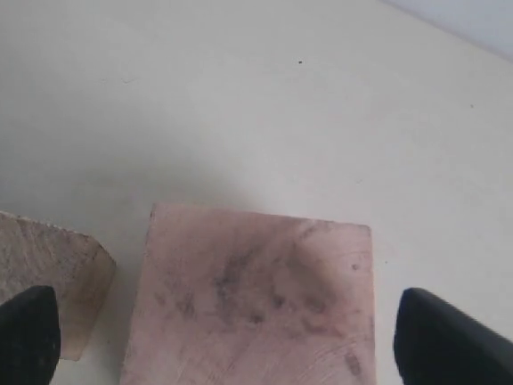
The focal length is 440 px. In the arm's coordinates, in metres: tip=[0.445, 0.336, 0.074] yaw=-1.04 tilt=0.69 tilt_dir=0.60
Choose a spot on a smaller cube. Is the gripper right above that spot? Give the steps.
Smaller cube: at (28, 272)
Where the gripper would land: (233, 324)
Gap right in the image ~ -0.085 m
Gap up in the image ~ 0.022 m
Image right, in the arm's axes = (cos(yaw), sin(yaw)) = (cos(-1.04), sin(-1.04)) = (0.506, -0.862)
Image up, in the arm's axes = (-sin(yaw), cos(yaw)) = (0.862, 0.506)
Move = gap right * image right + gap up * image up = -0.085 * (0.506, -0.862) + 0.022 * (0.862, 0.506) = (-0.024, 0.084) m
Target = tip + move = (0.445, 0.336) + (-0.024, 0.084) = (0.421, 0.420) m
Distance to move = sqrt((-0.024)**2 + 0.084**2) = 0.087 m
Lined up (within 0.02 m)? 0.087 >= 0.02, so no
